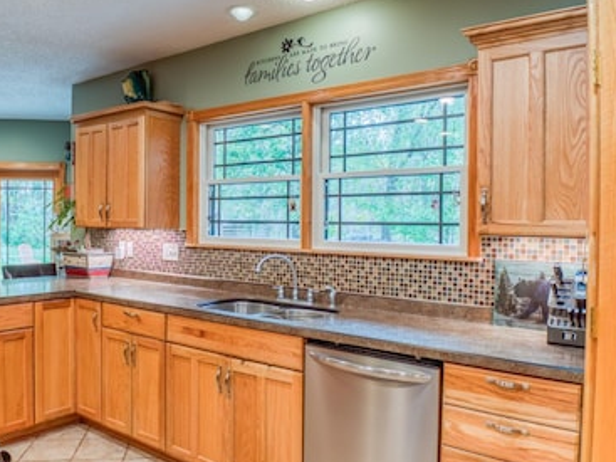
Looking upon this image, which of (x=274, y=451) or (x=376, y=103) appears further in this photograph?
(x=376, y=103)

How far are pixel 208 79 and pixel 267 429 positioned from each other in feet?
7.67

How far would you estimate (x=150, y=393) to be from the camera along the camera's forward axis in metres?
3.00

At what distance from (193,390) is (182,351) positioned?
0.21 m

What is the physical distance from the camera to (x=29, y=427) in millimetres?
3210

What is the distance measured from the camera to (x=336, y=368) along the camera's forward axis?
2318mm

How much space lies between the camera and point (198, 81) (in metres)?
3.77

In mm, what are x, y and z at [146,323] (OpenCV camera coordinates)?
(-916, 521, 3017)

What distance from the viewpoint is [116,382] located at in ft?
10.4

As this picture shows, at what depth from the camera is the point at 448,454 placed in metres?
2.08

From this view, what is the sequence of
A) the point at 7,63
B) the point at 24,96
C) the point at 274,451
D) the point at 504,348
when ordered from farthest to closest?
the point at 24,96 → the point at 7,63 → the point at 274,451 → the point at 504,348

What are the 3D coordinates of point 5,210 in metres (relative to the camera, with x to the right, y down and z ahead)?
(-3.80, -0.25, 6.56)

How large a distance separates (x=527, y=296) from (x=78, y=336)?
2641 mm

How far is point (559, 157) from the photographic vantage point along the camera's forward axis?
2190 mm

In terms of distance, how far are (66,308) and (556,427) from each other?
2.82 metres

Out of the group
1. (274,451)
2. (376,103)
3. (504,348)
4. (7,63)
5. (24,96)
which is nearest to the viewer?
(504,348)

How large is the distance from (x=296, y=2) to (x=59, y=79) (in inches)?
103

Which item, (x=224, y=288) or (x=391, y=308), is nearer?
(x=391, y=308)

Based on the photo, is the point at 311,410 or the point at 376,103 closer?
the point at 311,410

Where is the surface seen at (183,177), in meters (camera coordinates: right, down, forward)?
(-0.89, -0.38, 3.83)

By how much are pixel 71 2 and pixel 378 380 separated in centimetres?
256

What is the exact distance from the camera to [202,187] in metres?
3.80

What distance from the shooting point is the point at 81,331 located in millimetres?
3388
